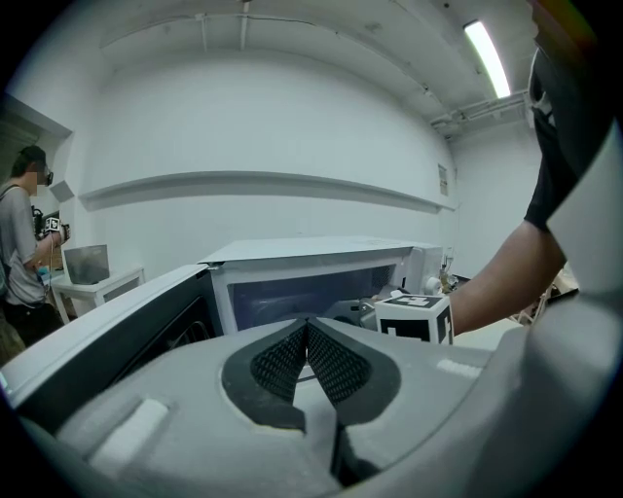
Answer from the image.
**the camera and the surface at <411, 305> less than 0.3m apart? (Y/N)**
Y

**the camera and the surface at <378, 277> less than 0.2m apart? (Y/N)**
N

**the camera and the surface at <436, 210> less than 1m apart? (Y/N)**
N

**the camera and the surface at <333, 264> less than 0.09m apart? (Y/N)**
N

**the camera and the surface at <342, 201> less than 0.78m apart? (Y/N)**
N

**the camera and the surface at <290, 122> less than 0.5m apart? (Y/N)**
N

